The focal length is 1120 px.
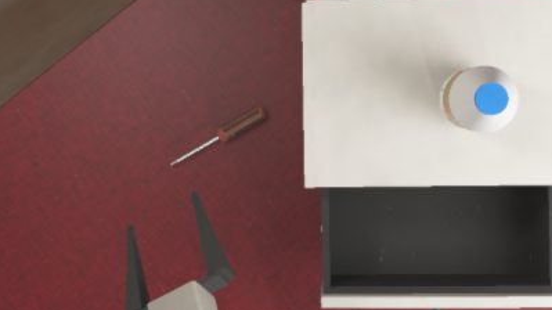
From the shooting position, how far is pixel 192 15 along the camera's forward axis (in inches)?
58.29

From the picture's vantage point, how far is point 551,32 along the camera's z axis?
1.201 meters

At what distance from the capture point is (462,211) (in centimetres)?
133.6

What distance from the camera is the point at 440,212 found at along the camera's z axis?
1.338m

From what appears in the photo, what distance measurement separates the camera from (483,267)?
4.390 ft

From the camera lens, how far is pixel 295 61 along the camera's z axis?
1.476 meters

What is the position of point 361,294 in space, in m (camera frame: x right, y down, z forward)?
(0.095, 0.154, 1.258)

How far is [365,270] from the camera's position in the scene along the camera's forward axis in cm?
134.6

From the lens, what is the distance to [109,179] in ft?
4.912

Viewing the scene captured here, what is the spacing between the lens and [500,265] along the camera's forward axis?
1.337 m
